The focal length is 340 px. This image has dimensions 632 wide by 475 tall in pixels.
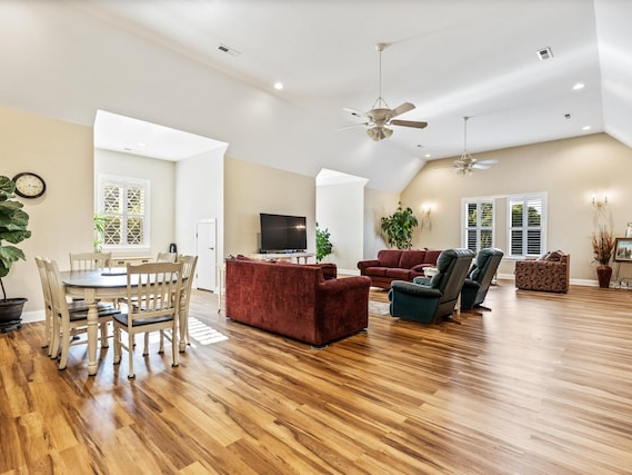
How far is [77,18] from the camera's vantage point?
3.82 metres

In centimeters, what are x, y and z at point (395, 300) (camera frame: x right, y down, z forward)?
(118, 94, 496)

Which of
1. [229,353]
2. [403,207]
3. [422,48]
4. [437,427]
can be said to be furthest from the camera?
[403,207]

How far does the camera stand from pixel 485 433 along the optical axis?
213 cm

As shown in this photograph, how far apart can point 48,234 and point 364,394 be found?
4.90 metres

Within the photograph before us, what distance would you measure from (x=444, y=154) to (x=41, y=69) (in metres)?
9.75

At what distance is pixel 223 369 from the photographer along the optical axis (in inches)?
122

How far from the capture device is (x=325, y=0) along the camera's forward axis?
3.53 m

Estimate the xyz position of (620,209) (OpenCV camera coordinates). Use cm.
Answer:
(741, -67, 820)

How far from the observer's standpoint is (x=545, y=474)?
176cm

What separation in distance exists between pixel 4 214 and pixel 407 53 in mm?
5379

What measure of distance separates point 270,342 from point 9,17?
4.55m

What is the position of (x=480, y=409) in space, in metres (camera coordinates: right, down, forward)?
(1.18, 1.24, 2.42)

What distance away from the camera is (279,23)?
395 cm

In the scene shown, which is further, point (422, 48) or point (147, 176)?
point (147, 176)

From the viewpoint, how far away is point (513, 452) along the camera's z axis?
1949 millimetres

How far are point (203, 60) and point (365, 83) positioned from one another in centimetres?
258

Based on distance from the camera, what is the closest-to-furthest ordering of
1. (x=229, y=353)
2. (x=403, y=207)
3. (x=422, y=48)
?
1. (x=229, y=353)
2. (x=422, y=48)
3. (x=403, y=207)

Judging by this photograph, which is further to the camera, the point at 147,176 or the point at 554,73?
the point at 147,176

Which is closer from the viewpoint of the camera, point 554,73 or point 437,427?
point 437,427

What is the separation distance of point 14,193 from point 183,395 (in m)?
4.01

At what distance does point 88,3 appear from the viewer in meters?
3.69

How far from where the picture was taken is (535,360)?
338 cm
